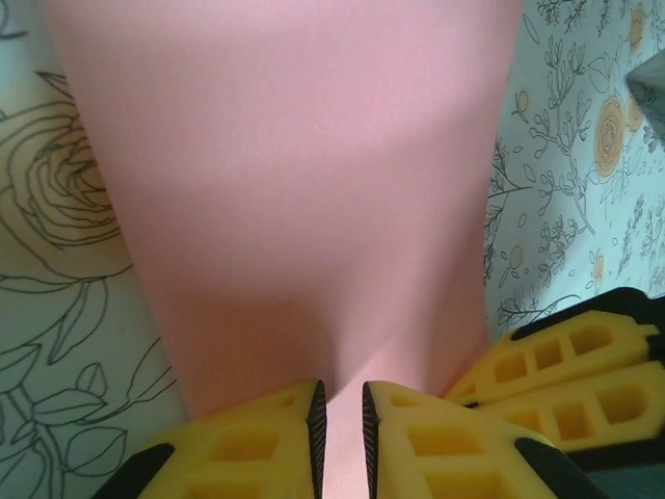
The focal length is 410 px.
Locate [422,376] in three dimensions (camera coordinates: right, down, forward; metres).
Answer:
(0.026, 0.038, 0.121)

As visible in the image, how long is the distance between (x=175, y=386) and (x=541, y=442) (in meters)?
0.063

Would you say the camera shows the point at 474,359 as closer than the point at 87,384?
No

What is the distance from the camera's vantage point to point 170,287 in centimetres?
6.9

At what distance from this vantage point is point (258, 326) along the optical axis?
0.264ft

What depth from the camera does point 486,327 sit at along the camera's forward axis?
0.472 feet

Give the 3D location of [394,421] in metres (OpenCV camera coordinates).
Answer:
(0.010, 0.029, 0.069)

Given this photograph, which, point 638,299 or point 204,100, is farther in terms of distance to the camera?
point 638,299

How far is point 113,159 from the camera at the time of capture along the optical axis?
0.199 feet

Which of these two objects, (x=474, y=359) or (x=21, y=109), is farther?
(x=474, y=359)

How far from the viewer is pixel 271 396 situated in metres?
0.080

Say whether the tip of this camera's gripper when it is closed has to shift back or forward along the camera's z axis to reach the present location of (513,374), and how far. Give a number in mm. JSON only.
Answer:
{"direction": "forward", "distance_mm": 29}

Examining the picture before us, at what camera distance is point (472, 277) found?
0.132 meters

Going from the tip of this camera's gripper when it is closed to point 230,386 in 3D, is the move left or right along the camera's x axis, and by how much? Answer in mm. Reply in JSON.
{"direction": "left", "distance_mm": 23}

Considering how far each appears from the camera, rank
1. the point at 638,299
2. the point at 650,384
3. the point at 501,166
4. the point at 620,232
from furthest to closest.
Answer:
the point at 620,232, the point at 501,166, the point at 638,299, the point at 650,384

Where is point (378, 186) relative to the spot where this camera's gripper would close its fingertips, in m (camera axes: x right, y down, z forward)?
(0.008, -0.049, 0.001)

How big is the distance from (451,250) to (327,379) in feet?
0.175

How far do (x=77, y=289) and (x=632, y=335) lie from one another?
0.402 ft

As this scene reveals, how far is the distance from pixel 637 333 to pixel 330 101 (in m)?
0.095

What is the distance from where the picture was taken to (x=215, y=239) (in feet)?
0.235

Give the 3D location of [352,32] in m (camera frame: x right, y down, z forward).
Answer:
(0.003, -0.045, 0.083)

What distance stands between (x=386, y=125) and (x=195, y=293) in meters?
0.056

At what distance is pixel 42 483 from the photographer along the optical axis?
6.2cm

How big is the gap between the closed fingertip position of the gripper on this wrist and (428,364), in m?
0.038

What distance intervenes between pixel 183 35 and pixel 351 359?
0.247ft

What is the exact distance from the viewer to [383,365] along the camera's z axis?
0.108 metres

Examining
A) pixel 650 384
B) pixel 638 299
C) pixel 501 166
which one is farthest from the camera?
pixel 501 166
